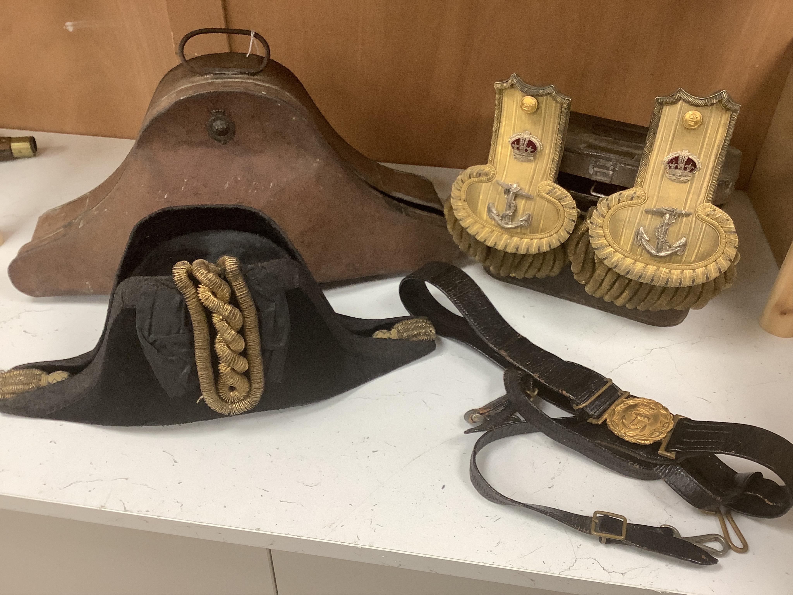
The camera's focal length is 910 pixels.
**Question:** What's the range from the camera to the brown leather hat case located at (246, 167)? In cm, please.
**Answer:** about 101.9 centimetres

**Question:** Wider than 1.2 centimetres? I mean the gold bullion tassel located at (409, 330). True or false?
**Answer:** true

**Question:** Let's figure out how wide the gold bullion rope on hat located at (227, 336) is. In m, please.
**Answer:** about 0.062 metres

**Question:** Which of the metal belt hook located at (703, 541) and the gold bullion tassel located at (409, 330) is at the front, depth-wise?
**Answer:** the metal belt hook

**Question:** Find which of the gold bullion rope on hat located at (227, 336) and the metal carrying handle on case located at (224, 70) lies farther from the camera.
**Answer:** the metal carrying handle on case

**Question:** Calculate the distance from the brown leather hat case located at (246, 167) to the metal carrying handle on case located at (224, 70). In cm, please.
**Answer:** about 10.7 centimetres

